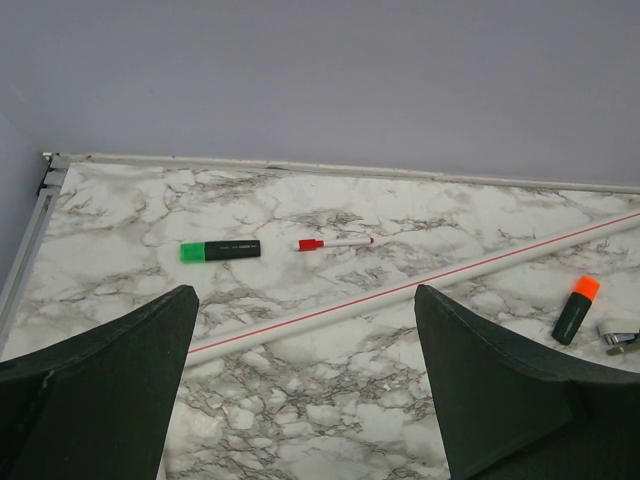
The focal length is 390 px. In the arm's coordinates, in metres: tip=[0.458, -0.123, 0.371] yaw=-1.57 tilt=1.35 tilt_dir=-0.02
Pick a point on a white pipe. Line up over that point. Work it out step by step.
White pipe: at (207, 349)
Where the gripper would land: (291, 397)
Gap right in the picture ≈ -0.104 m
Gap up in the picture ≈ 0.054 m
Picture right, in the arm's axes = (cos(yaw), sin(yaw)) = (cos(-1.57), sin(-1.57)) = (0.001, -1.000)
Picture up, in the arm's axes = (-sin(yaw), cos(yaw)) = (1.000, 0.001)
Move = gap right * picture right + gap up * picture up = -0.104 * (0.001, -1.000) + 0.054 * (1.000, 0.001) = (0.054, 0.104) m
New position = tip + move = (0.458, -0.123) + (0.054, 0.104) = (0.512, -0.019) m
Distance to move = sqrt(0.054^2 + 0.104^2) = 0.117 m
Already lined up (within 0.02 m)? 0.117 >= 0.02, so no
